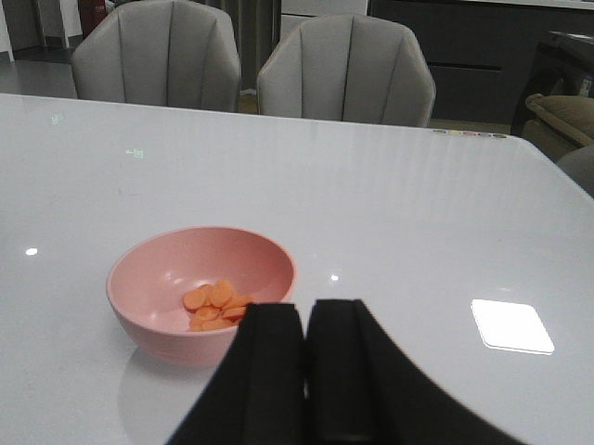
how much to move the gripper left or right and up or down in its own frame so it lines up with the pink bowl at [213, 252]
You'd move 75 millimeters left and 101 millimeters down.
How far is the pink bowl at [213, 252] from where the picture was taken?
Depth: 395 millimeters.
